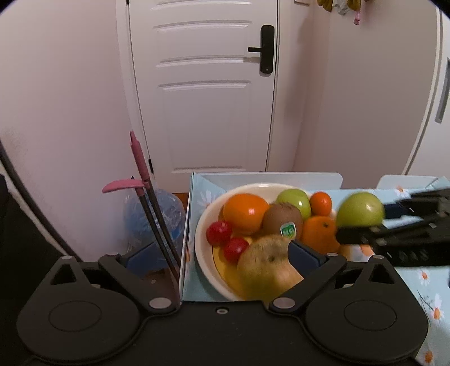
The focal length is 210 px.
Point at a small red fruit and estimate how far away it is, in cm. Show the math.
Location: (219, 231)
Opposite edges: (206, 236), (232, 230)
Span in pixels = √((232 - 206)² + (236 - 230)²) = 27 px
Physical span ≈ 3.2 cm
Distance = focal length · physical span / span in pixels = 210 · 3.2 / 27 = 24.9 cm
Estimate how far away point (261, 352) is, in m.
0.042
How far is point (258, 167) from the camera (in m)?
1.373
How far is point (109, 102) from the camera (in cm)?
82.4
